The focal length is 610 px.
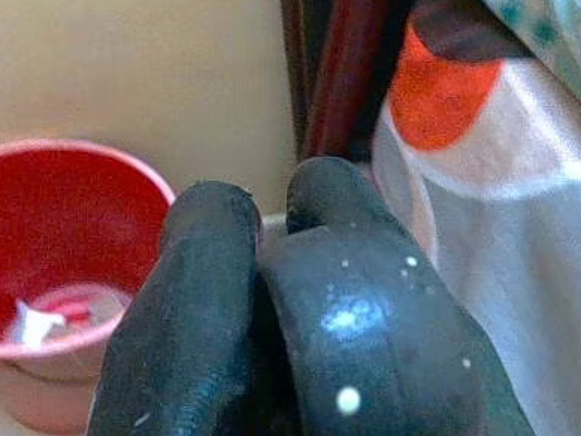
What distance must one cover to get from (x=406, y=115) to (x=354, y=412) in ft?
1.320

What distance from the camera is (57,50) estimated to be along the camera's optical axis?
1.784 ft

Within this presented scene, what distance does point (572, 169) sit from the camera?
33.6 cm

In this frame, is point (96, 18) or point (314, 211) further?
point (96, 18)

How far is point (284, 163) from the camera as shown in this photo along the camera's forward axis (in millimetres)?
722

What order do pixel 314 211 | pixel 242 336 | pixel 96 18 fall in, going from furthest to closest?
pixel 96 18
pixel 314 211
pixel 242 336

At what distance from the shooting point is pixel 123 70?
576 mm

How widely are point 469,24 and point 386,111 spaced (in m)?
0.105

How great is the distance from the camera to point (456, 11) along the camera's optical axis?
0.400 metres

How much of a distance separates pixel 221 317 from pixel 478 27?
1.220 feet

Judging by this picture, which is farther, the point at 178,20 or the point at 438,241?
the point at 178,20

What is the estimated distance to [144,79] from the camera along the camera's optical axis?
0.590 metres

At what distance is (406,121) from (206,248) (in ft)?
1.303

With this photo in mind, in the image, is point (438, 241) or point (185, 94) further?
point (185, 94)

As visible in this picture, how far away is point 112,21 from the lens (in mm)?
532

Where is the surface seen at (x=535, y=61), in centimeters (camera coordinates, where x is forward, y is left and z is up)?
(36.1, -14.3, 9.2)

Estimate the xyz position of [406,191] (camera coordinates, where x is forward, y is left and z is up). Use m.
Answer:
(0.468, -0.088, 0.021)

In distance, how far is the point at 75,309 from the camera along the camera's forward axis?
2.470ft

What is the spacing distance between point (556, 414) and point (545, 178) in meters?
0.134

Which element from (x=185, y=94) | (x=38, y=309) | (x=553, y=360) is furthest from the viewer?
(x=38, y=309)

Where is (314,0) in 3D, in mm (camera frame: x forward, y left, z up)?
(520, -21, 192)

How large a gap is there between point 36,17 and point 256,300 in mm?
537

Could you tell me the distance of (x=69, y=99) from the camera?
0.591 metres
